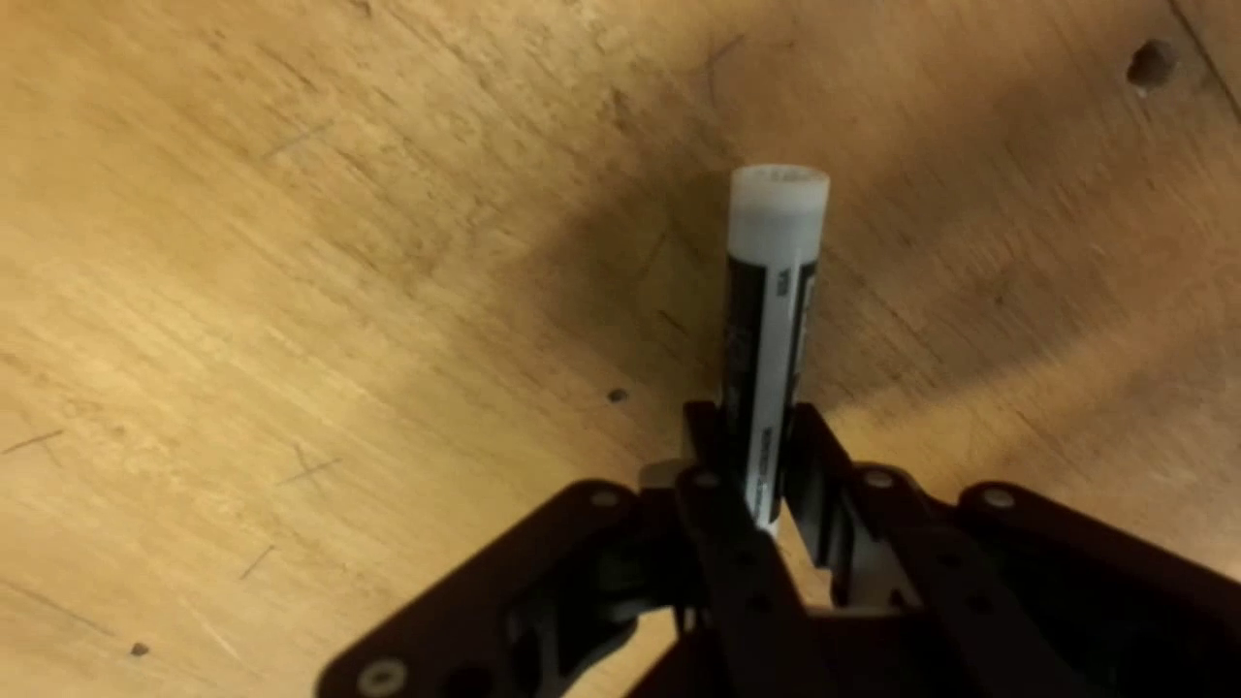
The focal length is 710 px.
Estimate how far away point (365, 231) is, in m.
0.16
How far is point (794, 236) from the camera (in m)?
0.13
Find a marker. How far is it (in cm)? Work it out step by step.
Position in the image: (772, 319)
Opposite edges: (726, 342), (803, 349)
Size in pixels = √((803 - 726)² + (349 - 342)²) = 77 px
Actual size ≈ 1.6 cm
Distance from the camera = focal length · actual size / size in pixels = 710 · 1.6 / 77 = 14.8 cm
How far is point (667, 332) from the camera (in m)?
0.17
